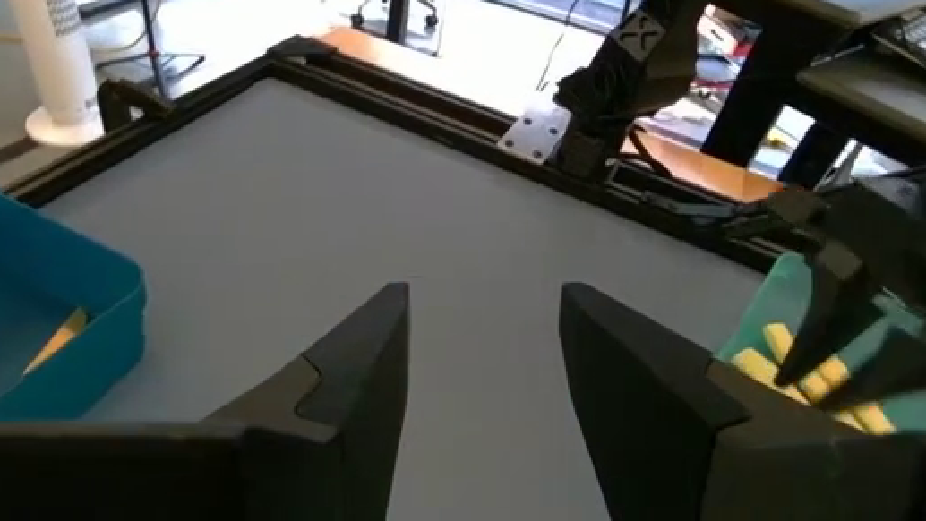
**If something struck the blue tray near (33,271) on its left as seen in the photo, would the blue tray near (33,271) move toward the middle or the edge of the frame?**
the middle

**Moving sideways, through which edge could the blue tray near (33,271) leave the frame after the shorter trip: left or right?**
left

